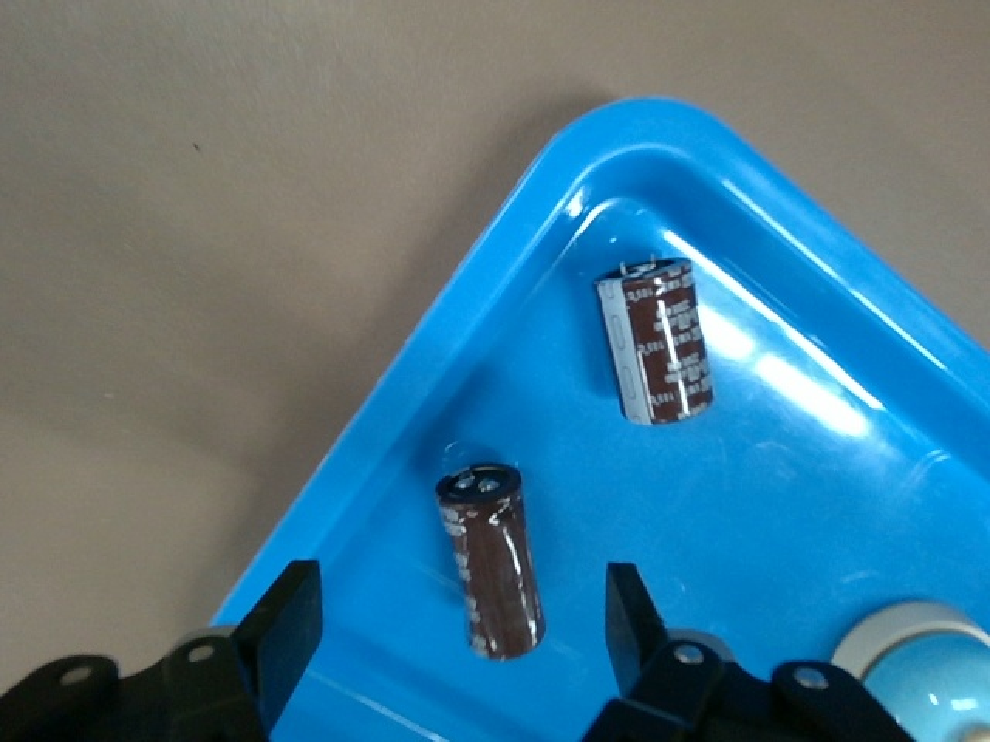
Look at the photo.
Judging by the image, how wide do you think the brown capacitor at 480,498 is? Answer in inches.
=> 0.9 in
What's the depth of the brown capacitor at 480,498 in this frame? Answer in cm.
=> 19.1 cm
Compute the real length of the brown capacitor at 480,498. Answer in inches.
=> 2.6 in
